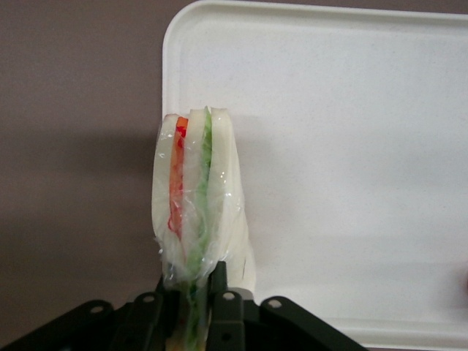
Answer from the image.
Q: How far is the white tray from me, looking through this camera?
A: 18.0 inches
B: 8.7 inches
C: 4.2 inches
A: B
